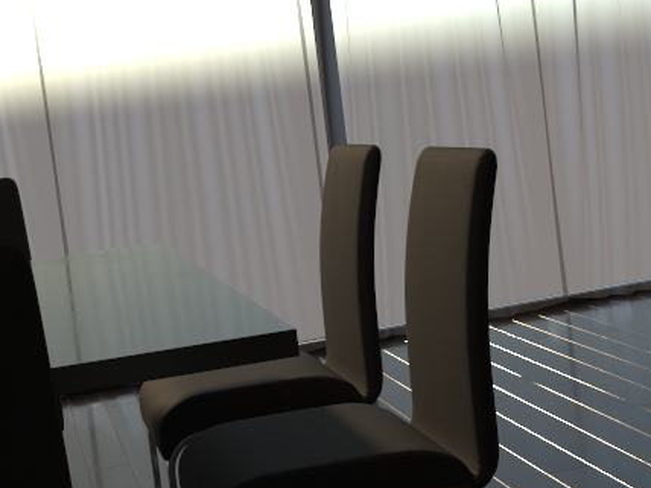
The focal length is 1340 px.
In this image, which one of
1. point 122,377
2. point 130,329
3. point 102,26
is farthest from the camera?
point 102,26

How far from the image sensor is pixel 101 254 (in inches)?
131

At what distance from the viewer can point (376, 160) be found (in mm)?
2924

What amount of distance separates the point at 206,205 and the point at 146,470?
5.28ft

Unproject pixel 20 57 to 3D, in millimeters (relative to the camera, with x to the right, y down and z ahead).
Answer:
(-1193, -733, 5217)

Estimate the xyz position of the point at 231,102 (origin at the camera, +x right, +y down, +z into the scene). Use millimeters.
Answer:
(-387, -586, 5518)

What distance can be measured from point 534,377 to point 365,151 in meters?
2.06

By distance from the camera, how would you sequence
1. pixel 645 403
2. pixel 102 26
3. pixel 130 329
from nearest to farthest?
pixel 130 329 < pixel 645 403 < pixel 102 26

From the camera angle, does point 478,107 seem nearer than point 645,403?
No

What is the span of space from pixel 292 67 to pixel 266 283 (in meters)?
0.91

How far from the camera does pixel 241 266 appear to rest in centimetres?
557

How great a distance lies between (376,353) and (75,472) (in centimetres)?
166

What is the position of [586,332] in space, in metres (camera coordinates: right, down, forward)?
(1.06, 0.36, 5.48)

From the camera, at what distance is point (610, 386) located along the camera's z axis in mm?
4520

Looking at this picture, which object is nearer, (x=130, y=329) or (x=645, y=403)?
(x=130, y=329)

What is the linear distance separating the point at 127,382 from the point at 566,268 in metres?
4.43

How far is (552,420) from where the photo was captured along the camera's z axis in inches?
165

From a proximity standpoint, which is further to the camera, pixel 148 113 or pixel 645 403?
pixel 148 113

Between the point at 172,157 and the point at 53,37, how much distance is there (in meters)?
0.67

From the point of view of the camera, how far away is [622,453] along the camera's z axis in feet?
12.3

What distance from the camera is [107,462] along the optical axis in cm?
432

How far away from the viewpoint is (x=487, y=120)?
5881 mm

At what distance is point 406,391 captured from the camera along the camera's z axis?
4.81 metres
